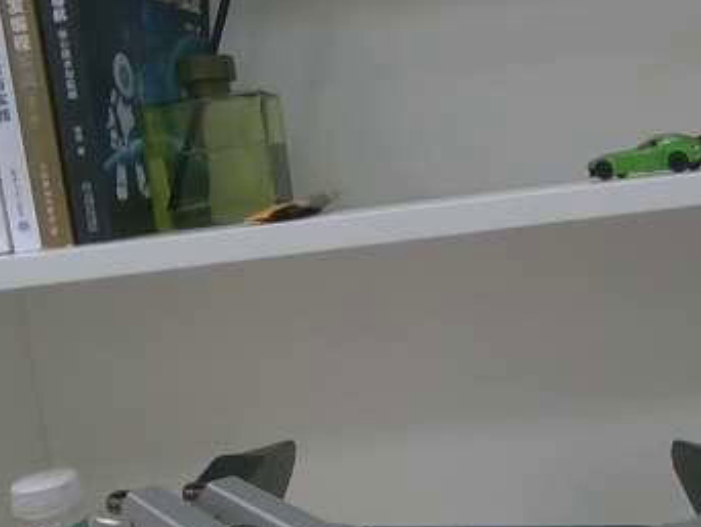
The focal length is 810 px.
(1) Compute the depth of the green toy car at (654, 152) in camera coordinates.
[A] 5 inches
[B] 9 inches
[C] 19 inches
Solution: C
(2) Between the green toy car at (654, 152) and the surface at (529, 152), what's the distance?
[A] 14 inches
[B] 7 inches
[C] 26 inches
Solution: B
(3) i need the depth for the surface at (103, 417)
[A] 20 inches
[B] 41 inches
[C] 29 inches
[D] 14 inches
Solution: C
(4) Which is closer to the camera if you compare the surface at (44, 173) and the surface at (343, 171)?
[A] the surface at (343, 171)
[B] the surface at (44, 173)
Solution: B
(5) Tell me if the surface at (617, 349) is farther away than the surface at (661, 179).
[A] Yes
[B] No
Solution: A
